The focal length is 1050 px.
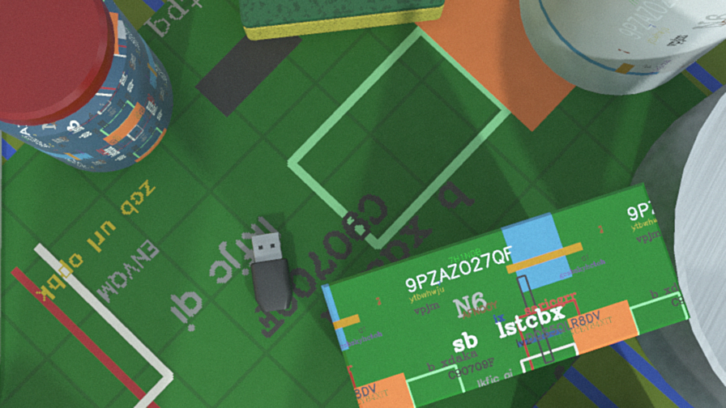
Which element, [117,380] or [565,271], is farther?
[117,380]

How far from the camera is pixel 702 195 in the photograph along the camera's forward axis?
0.47m

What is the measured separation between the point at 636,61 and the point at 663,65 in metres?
0.01

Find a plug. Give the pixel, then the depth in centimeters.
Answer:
(271, 274), 45.8 centimeters

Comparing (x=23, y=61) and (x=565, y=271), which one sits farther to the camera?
(x=23, y=61)

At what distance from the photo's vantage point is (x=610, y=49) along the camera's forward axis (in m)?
0.41

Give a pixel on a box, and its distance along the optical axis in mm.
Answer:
[506,301], 291 mm

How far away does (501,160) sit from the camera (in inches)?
18.65

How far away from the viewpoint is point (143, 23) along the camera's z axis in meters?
0.48

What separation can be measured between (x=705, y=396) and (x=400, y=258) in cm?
14.0

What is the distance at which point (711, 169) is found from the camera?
1.541 feet

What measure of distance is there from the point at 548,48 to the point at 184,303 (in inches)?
7.70

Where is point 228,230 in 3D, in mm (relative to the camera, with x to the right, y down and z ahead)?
(-60, 12, 470)

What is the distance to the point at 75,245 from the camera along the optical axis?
1.538ft

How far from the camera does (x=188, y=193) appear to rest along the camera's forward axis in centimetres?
47.1

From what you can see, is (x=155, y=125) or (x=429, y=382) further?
(x=155, y=125)

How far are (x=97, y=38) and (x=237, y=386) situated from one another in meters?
0.18

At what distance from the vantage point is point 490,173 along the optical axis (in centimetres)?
47.3

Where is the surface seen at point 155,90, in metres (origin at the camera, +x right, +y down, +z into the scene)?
(-0.085, -0.046, 0.430)
